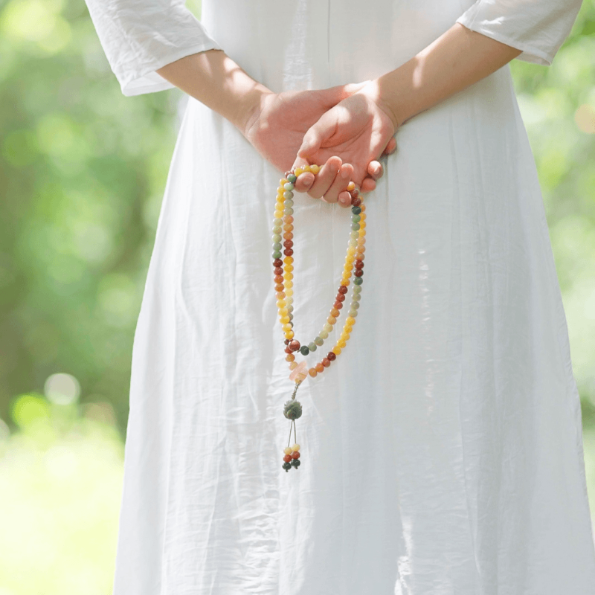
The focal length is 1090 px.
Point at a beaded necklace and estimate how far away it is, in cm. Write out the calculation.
Location: (288, 294)
Endpoints: (297, 466), (319, 167)
Size in the image = √((319 − 297)² + (466 − 167)²) = 300 px
Physical size ≈ 29.5 cm
Distance = focal length × physical size / size in the image = 1090 × 29.5 / 300 = 107.2 cm
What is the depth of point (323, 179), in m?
1.06
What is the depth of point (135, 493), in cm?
117.1
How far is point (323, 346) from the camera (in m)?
1.08
